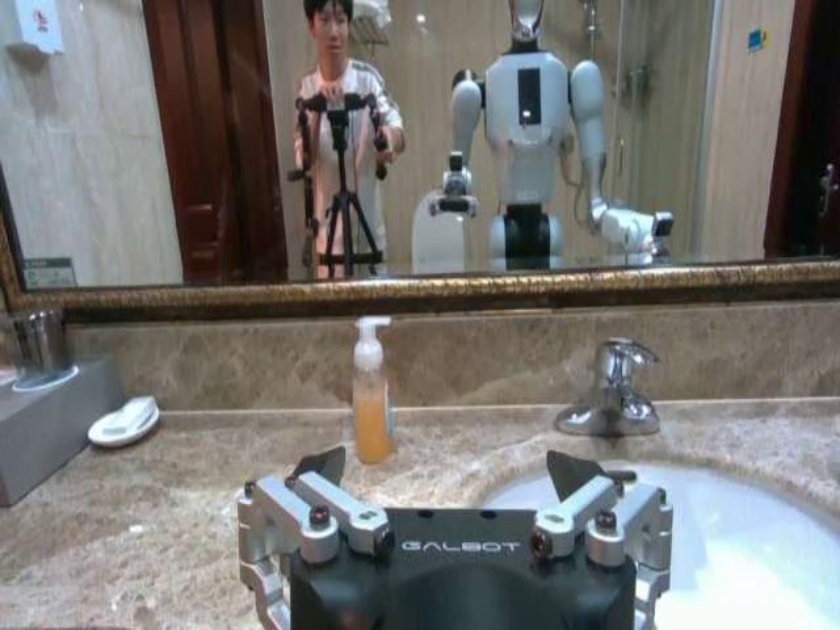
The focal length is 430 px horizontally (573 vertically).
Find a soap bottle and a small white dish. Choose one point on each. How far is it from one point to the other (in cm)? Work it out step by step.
Soap bottle: pixel (372, 406), depth ~ 61.2 cm
Small white dish: pixel (118, 429), depth ~ 68.8 cm
Offset across the image ~ 42.7 cm
Depth offset = 68.8 - 61.2 = 7.6 cm
Total distance = sqrt(offset across the image**2 + depth offset**2) = sqrt(42.7**2 + 7.6**2) = 43.4 cm
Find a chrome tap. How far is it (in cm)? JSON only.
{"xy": [617, 412], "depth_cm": 60.5}
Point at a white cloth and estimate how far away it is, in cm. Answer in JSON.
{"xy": [360, 79], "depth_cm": 175.7}
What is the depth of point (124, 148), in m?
1.143
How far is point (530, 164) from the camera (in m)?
1.294
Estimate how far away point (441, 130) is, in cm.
286.7
